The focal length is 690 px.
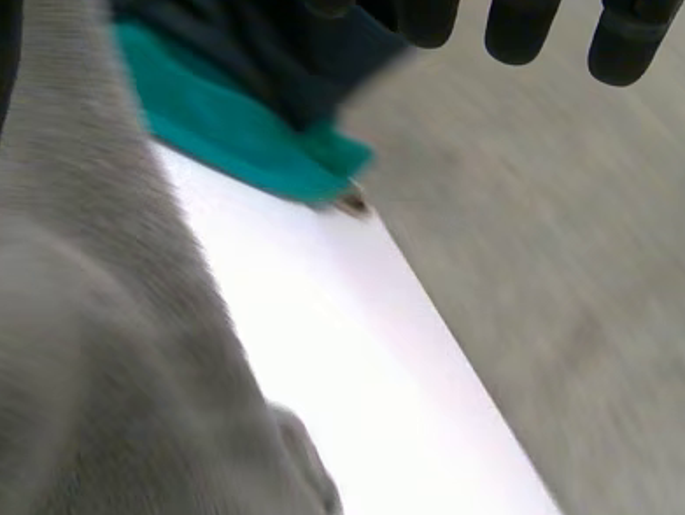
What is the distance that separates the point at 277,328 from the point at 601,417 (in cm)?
34.4

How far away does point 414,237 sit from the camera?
75.7cm

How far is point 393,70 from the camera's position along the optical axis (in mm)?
817

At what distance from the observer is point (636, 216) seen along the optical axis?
63.5 cm

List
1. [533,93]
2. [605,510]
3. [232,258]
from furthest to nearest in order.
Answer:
[533,93], [605,510], [232,258]

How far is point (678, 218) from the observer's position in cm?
61.6

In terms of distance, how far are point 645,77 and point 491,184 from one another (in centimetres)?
16.7

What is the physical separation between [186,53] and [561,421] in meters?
0.450

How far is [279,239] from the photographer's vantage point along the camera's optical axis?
0.515m

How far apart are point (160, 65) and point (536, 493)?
463mm

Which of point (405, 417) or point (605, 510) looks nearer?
point (405, 417)

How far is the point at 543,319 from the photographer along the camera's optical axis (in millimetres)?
661

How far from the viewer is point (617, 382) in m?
0.615

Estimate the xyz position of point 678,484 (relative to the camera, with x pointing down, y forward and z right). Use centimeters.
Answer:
(18.7, 57.1, 27.5)

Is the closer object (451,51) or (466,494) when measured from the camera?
(466,494)

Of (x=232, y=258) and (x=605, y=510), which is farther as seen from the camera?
(x=605, y=510)

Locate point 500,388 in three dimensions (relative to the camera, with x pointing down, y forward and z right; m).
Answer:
(0.126, 0.671, 0.151)

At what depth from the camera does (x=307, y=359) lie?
0.426 metres

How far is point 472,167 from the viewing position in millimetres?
737

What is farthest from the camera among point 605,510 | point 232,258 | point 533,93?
point 533,93

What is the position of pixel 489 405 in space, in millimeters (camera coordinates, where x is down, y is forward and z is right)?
(139, 650, 137)

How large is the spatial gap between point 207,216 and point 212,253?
3.6 centimetres

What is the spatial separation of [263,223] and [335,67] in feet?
0.443
